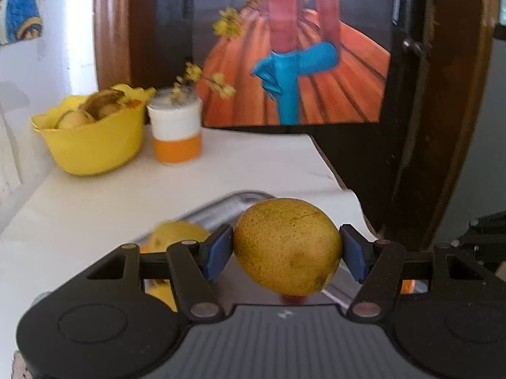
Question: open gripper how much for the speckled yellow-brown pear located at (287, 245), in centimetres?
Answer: In reality, the speckled yellow-brown pear located at (287, 245) is 5.9 centimetres wide.

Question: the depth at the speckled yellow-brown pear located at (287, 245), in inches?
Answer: The camera sees the speckled yellow-brown pear located at (287, 245) at a depth of 5.0 inches.

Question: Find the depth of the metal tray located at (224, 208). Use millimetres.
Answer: Relative to the camera, the metal tray located at (224, 208) sits at a depth of 299 millimetres.

